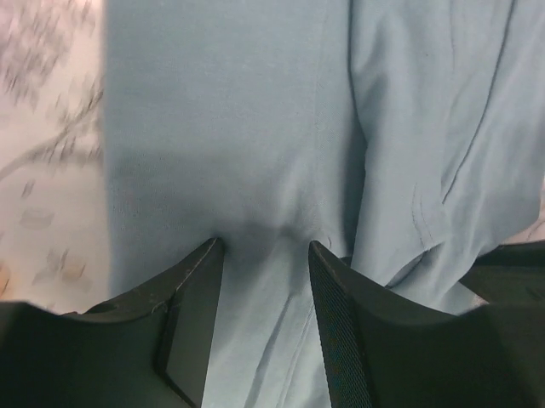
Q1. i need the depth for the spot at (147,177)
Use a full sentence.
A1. The estimated depth of the spot at (147,177) from the camera is 12.5cm.

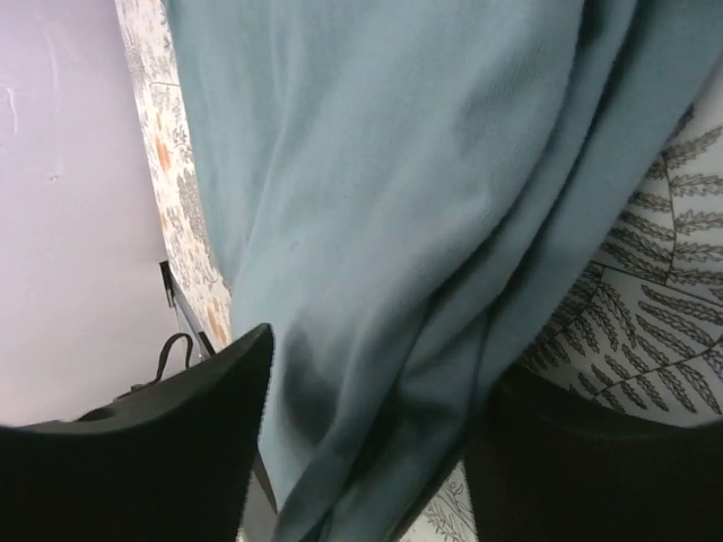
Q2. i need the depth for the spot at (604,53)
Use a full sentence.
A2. The estimated depth of the spot at (604,53) from the camera is 7.4cm.

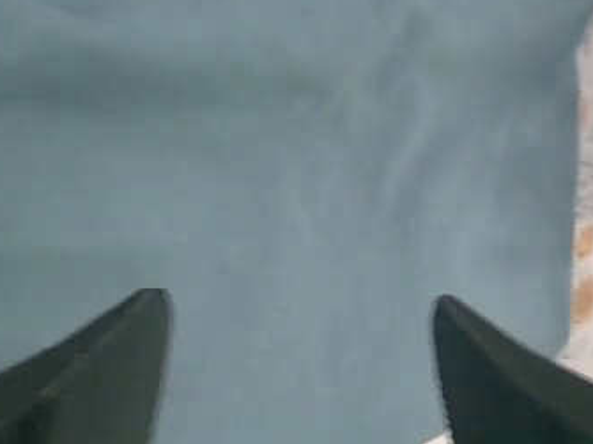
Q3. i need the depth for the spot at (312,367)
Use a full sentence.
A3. The estimated depth of the spot at (312,367) from the camera is 27.9cm.

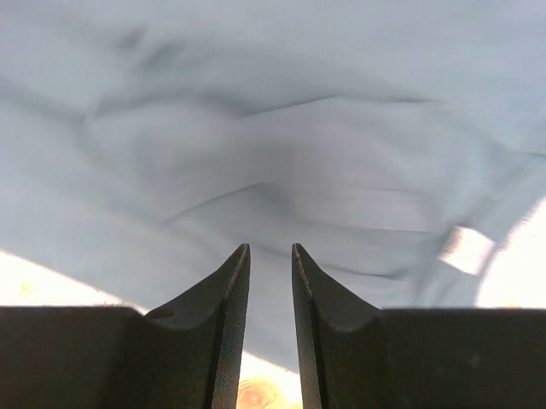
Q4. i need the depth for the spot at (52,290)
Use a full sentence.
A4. The estimated depth of the spot at (52,290) from the camera is 25.0cm.

